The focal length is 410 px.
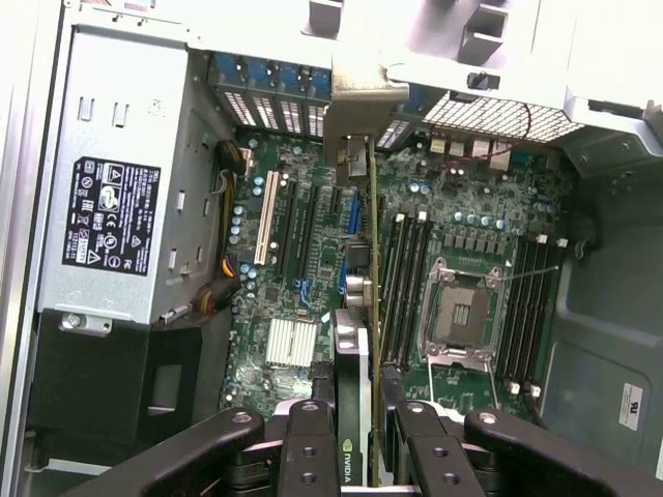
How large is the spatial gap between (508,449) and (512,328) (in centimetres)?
32.6

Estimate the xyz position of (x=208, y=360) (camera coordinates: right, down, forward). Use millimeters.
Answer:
(-90, 79, 301)

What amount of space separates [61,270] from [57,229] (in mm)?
24

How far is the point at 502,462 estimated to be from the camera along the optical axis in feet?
0.32

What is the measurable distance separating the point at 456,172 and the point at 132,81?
0.910 ft

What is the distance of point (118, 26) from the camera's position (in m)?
0.23

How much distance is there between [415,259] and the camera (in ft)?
1.27

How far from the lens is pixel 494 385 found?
390mm

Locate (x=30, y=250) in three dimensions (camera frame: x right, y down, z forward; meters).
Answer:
(-0.174, -0.002, 0.234)

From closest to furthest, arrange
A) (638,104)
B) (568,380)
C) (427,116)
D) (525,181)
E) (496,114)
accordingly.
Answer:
(638,104) < (496,114) < (427,116) < (568,380) < (525,181)

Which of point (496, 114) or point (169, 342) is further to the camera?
point (496, 114)

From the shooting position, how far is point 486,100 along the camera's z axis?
283 mm

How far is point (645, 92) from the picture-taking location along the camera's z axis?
25.8 cm

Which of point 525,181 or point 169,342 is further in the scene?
point 525,181

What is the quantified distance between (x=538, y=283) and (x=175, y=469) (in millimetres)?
388

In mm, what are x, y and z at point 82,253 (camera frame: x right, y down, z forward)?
(-145, 0, 237)

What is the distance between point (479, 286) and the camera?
0.39 metres

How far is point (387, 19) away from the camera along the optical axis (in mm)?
398

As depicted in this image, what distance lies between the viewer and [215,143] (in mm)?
321

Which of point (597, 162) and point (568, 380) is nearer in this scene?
point (597, 162)

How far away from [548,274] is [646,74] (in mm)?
234

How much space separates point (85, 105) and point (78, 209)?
61 millimetres

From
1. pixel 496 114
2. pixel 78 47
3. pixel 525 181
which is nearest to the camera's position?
pixel 78 47
